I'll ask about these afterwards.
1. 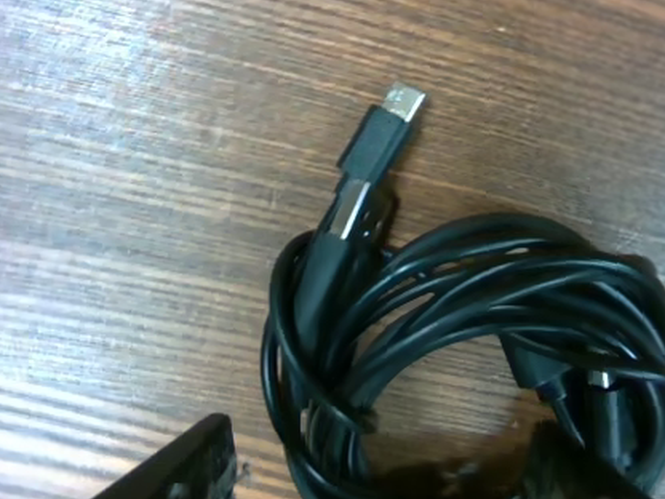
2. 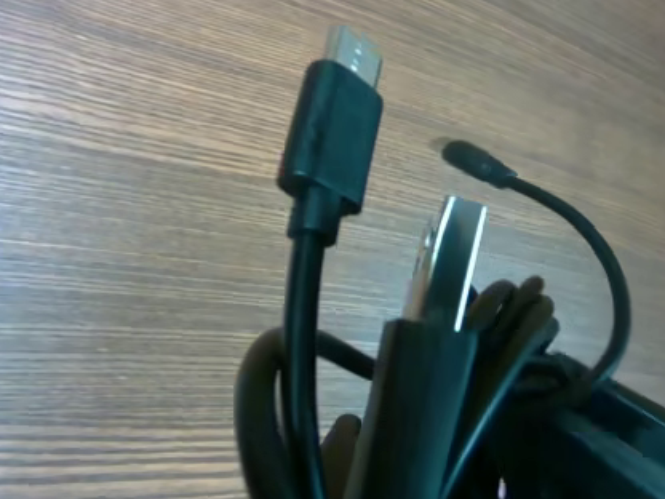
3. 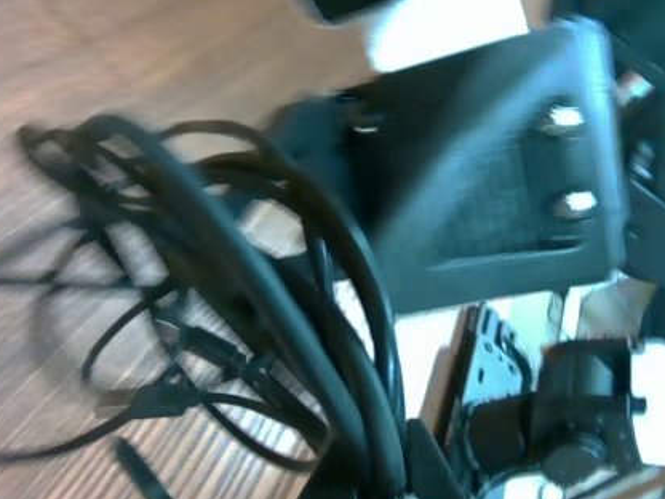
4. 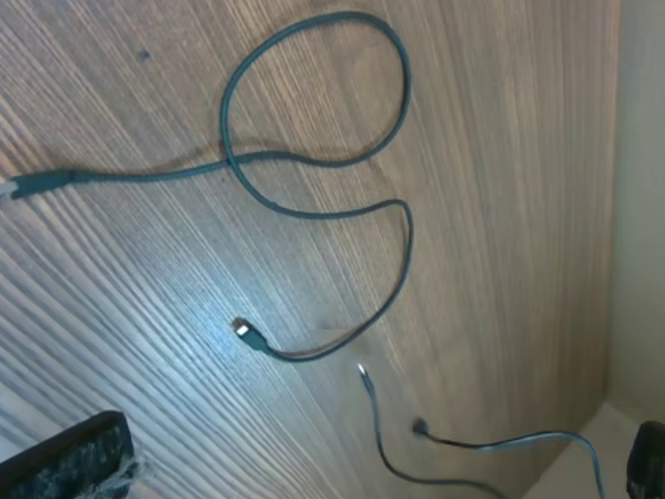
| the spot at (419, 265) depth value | 0.48 m |
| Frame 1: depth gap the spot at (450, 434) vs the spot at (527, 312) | 0.03 m |
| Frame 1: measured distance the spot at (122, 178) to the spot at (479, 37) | 0.08 m |
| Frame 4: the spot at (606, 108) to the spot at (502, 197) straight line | 0.18 m |
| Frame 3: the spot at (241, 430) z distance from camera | 0.33 m |
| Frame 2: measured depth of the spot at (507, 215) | 0.34 m |
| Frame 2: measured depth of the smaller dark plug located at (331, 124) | 0.09 m |
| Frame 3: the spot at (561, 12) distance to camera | 0.20 m |
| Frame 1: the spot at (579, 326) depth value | 0.10 m |
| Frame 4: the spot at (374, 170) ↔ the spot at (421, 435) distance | 0.36 m |
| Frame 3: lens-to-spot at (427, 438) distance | 0.08 m |
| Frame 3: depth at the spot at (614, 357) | 0.32 m |
